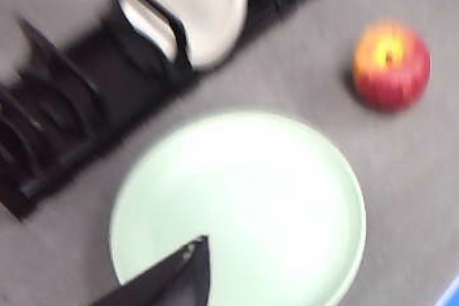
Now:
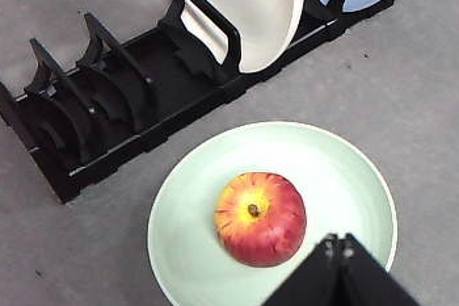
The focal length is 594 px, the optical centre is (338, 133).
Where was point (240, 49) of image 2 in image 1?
[188, 41]
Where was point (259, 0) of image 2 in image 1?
out of view
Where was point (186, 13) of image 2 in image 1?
[129, 7]
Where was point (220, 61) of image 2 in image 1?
[170, 55]
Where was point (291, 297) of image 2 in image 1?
on the gripper
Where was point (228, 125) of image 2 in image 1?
[186, 122]
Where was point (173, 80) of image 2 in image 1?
[123, 79]
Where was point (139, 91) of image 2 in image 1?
[87, 96]
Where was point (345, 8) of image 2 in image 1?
out of view
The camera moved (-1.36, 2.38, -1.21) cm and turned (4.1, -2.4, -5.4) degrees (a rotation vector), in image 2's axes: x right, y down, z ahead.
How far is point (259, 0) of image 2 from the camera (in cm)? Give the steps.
In image 1: out of view, so can't triangulate
Depth ≈ 55.3 cm
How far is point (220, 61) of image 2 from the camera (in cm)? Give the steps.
In image 1: (170, 55)
Lens distortion: small
Without the rotation = (170, 55) rotated by (-4.1, 2.4, 5.4) degrees = (204, 84)
Shift in y = 84 − 61 = 23 px
Pixels from centre = 84 − 133 = -49 px
Depth = (focal length × move down − pixels from centre × move ahead) ÷ shift = (594 × 2.38 − (-49) × (-1.21)) ÷ 23 = (1413.72 − 59.29) ÷ 23 = 1354.43 ÷ 23 = 58.9 cm
